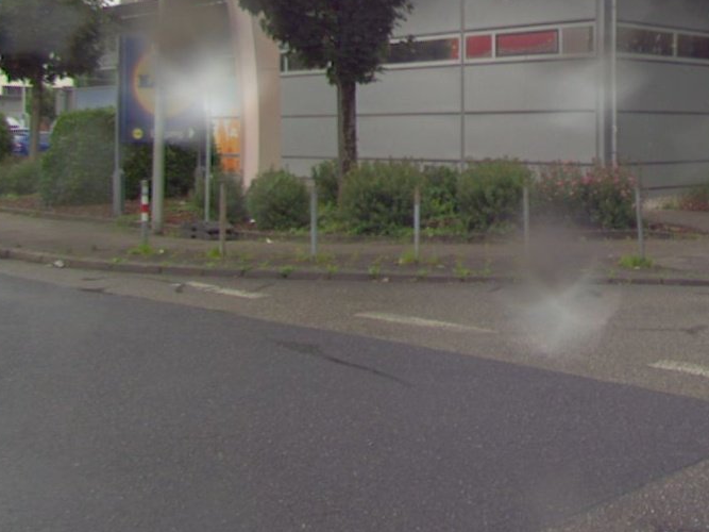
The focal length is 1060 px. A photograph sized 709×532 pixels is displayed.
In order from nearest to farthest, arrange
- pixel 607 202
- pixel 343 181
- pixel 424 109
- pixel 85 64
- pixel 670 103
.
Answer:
pixel 607 202 → pixel 343 181 → pixel 670 103 → pixel 424 109 → pixel 85 64

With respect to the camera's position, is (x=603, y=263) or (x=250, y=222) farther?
(x=250, y=222)

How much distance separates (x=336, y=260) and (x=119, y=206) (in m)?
7.45

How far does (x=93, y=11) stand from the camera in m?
25.7

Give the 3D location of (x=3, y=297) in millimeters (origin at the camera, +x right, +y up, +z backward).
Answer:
(-3104, -234, -10472)

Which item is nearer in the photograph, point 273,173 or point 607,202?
point 607,202

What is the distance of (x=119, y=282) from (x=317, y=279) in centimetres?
200

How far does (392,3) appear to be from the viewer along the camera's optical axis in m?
15.8

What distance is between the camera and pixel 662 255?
457 inches

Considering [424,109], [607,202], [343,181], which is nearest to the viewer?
[607,202]

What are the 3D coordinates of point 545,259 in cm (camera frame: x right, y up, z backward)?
(207, 5, -1144)

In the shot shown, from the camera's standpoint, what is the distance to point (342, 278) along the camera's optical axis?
11.4 meters

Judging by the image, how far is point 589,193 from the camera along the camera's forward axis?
14179 millimetres

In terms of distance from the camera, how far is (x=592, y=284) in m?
10.2

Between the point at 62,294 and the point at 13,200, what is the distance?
1311cm

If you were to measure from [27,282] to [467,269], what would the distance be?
4577mm

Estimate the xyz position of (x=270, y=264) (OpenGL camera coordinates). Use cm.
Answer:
(-88, 4, -1217)

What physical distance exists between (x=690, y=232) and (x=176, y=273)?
637 centimetres

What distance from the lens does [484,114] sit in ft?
71.5

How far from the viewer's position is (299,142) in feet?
89.0

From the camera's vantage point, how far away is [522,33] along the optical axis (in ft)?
68.3

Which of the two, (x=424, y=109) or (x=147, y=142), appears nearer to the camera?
(x=147, y=142)

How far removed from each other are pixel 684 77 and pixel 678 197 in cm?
335
